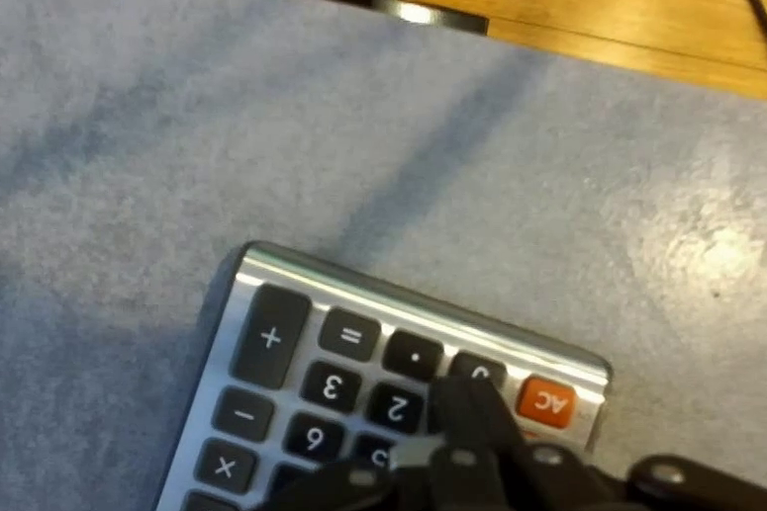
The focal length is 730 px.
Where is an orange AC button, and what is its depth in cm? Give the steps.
Position in the image: (548, 399)
Edge pixels: (521, 394), (573, 410)
Size in pixels = √((573 - 521)² + (410 - 394)²) = 54 px
Actual size ≈ 1.4 cm
Depth = focal length × actual size / size in pixels = 730 × 1.4 / 54 = 18.9 cm
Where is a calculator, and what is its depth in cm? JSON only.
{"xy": [333, 345], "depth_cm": 18.7}
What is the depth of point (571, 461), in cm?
12.7
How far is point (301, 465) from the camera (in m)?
0.19
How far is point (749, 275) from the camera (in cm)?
19.7
